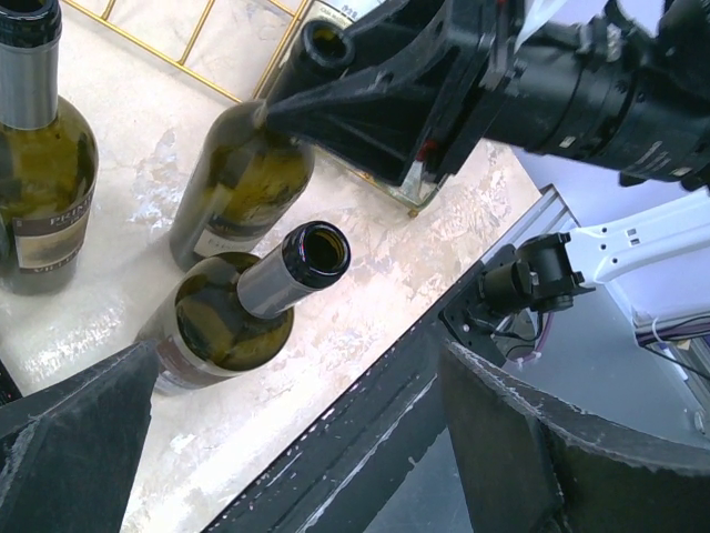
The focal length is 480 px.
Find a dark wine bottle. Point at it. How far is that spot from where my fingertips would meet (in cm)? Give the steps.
Where the fingertips would meet: pixel (296, 349), depth ≈ 14.8 cm
Dark wine bottle: pixel (247, 183), depth ≈ 29.6 cm
Forward = object depth - fingertip depth = 29.6 - 14.8 = 14.8 cm
Right of the fingertips ≈ -3.8 cm
Down from the fingertips ≈ -7.8 cm
Total distance = sqrt(forward^2 + right^2 + down^2) = sqrt(14.8^2 + (-3.8)^2 + (-7.8)^2) = 17.2 cm
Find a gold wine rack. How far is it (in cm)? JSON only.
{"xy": [414, 194], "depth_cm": 58.5}
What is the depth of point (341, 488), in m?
0.47
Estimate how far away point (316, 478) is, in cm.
46.7
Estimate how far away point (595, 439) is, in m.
0.07
